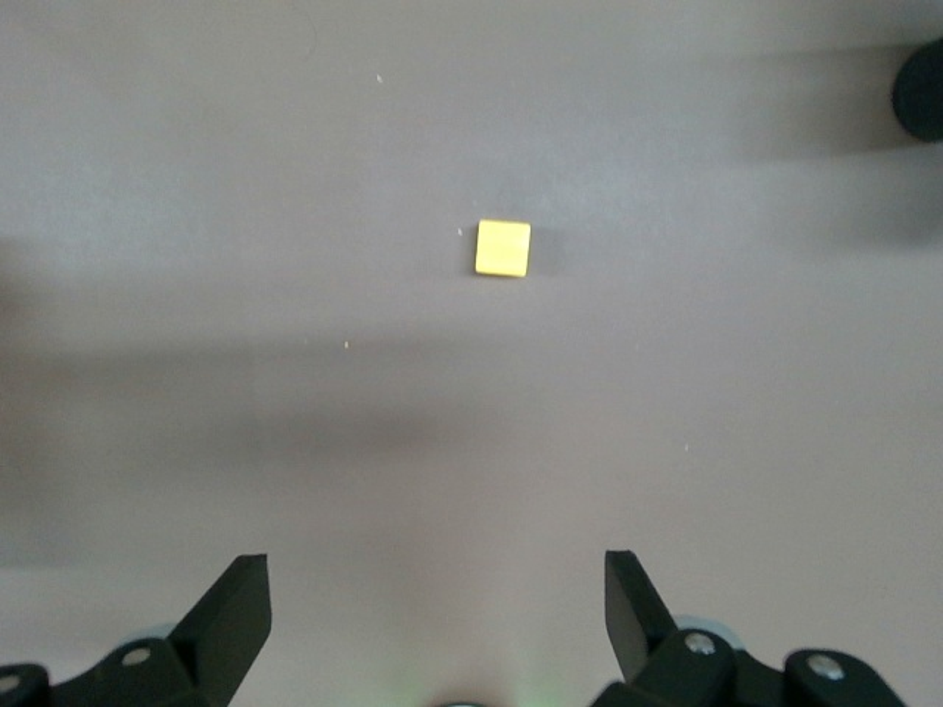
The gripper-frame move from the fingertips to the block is 42 millimeters to the right, 119 millimeters up and 407 millimeters forward.
